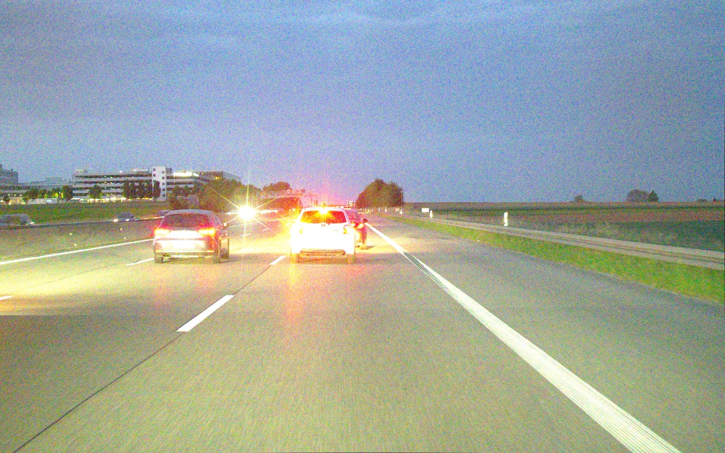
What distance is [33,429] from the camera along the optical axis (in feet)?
28.9

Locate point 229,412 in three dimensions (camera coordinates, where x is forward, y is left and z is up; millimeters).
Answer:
(9425, 956, -1377)

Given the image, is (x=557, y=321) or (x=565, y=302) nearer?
(x=557, y=321)

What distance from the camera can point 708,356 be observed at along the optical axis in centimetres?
1312

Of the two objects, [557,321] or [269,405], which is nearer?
[269,405]

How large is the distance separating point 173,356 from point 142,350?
566 millimetres

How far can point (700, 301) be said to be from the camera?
825 inches

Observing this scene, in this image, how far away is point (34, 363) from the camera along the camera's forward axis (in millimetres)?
12306

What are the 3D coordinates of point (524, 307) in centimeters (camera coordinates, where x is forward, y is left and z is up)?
(1952, -248, -128)

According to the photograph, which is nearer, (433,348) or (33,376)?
(33,376)

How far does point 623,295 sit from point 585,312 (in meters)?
3.88

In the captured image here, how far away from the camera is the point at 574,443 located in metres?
8.27

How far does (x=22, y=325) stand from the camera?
16.4m

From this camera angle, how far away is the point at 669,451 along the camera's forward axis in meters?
8.02

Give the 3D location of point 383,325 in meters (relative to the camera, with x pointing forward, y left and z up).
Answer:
(16.57, -0.30, -1.32)

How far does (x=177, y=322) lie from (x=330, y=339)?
9.32 ft

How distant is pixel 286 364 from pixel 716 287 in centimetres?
1115

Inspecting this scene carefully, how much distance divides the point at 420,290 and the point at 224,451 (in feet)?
51.0

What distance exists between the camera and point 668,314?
18394mm

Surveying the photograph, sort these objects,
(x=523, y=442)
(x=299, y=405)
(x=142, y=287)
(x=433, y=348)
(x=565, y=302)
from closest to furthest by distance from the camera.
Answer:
(x=523, y=442) → (x=299, y=405) → (x=433, y=348) → (x=565, y=302) → (x=142, y=287)

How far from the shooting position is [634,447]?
320 inches

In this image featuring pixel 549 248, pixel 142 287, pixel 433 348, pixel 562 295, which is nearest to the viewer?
pixel 433 348

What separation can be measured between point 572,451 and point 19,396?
179 inches
